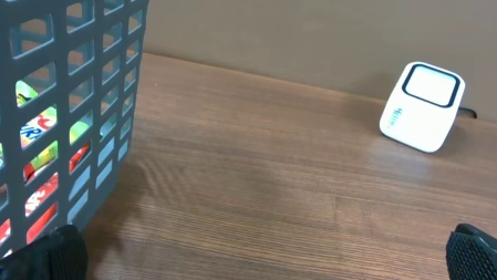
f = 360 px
the scanner width estimate (metres) = 0.090
camera range to the scanner (metres) = 0.492
